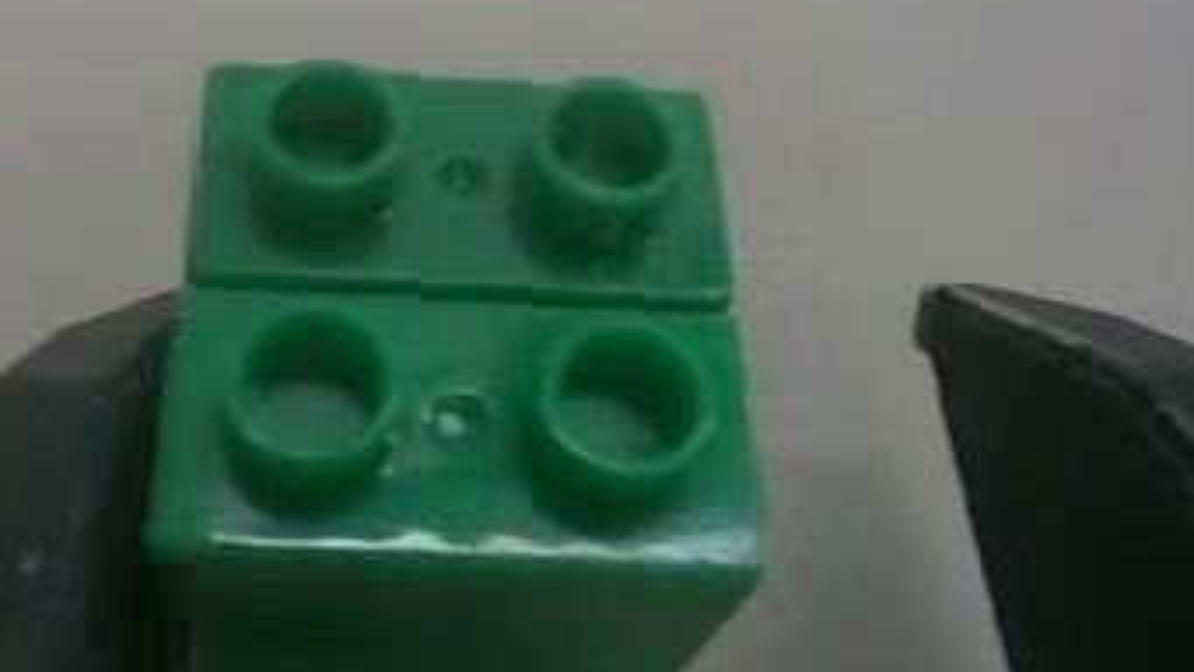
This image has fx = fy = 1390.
Q: If the screen darkens row by row starting at the bottom, which of the green brick at pixel x=344, y=176 or the green cube at pixel x=463, y=491 goes dark first?
A: The green cube.
Q: Should a rope on the green brick at pixel x=344, y=176 be pulled rightwards to centre it in the frame?
A: Yes.
Q: To drag the green brick at pixel x=344, y=176 away from the centre of the photo, which way should it be pulled, right or left?
A: Left.
